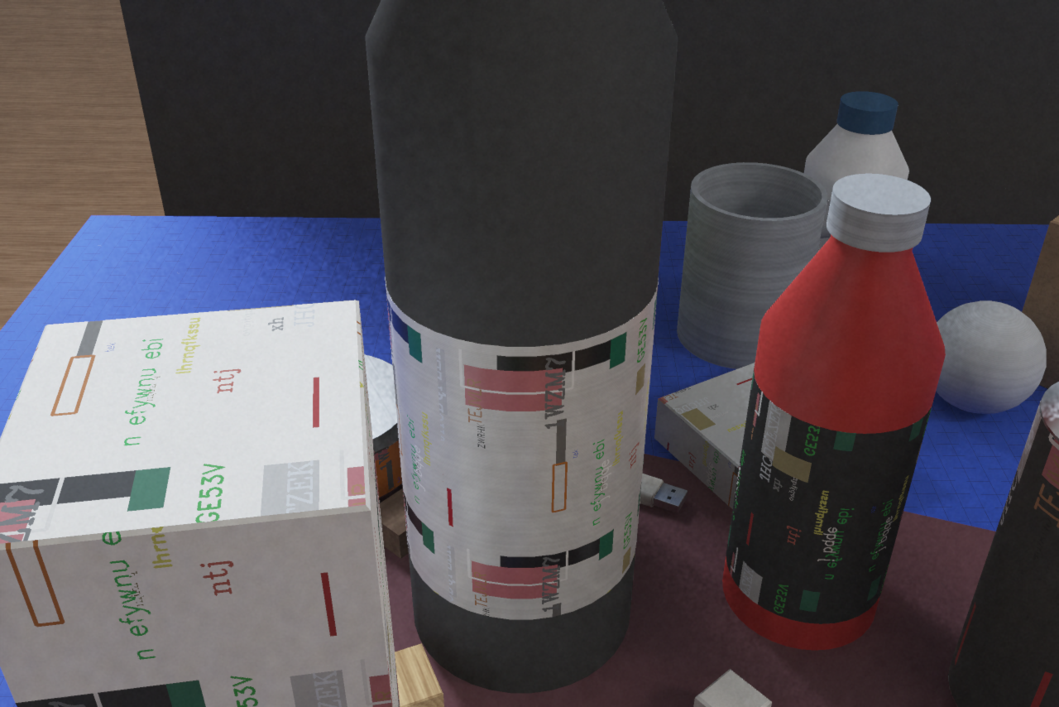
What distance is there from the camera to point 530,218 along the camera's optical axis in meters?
0.28

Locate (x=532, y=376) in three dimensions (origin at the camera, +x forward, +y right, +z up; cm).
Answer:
(31.1, 0.1, -0.7)

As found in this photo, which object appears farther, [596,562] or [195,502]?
[596,562]

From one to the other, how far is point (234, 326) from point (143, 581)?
6.9 centimetres

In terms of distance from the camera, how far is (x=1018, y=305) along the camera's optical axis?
0.63 metres

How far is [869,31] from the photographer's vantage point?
79.9cm

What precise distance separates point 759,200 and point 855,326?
261mm

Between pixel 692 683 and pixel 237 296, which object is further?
pixel 237 296

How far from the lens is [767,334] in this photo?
36.2cm

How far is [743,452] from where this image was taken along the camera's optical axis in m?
0.40

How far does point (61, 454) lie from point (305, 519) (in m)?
0.05

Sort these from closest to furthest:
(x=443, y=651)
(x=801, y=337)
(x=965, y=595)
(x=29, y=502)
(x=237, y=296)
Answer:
(x=29, y=502) < (x=801, y=337) < (x=443, y=651) < (x=965, y=595) < (x=237, y=296)

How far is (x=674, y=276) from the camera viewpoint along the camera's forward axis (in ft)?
2.14

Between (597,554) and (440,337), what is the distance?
10.4 centimetres

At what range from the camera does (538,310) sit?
0.30m

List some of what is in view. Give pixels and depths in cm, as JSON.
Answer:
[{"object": "mug", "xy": [744, 253], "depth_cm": 53.3}]

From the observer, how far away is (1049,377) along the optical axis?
0.55 metres

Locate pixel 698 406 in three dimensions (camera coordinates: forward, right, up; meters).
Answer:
(0.497, 0.080, -0.025)
